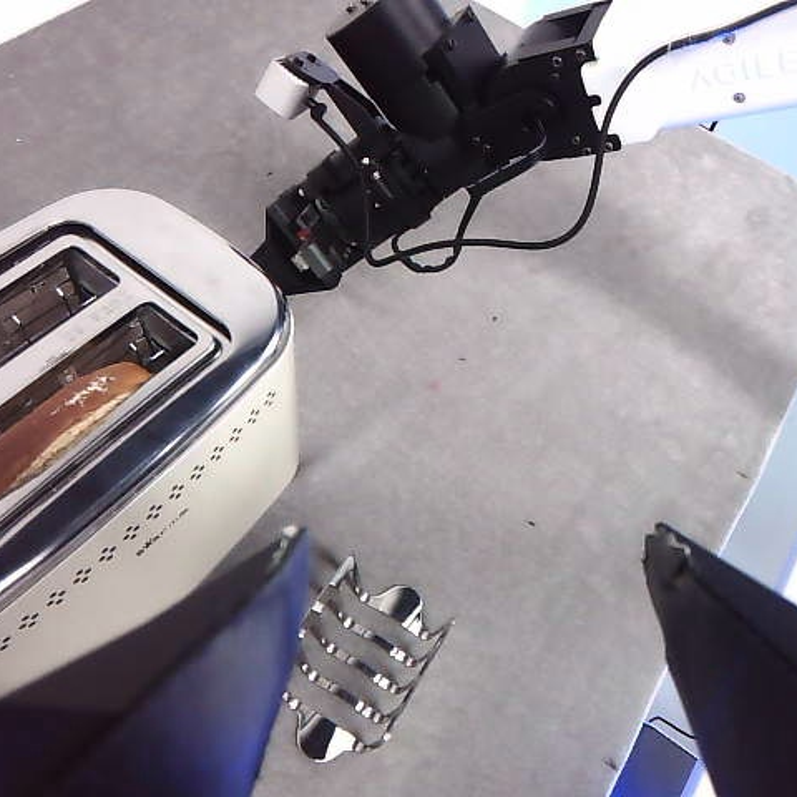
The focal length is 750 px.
To turn away from the toaster, should the wrist camera pan left or right?
=> right
If you had to nudge the toaster into the gripper's reach, which direction, left or right, in the camera frame would you nudge it?
=> right
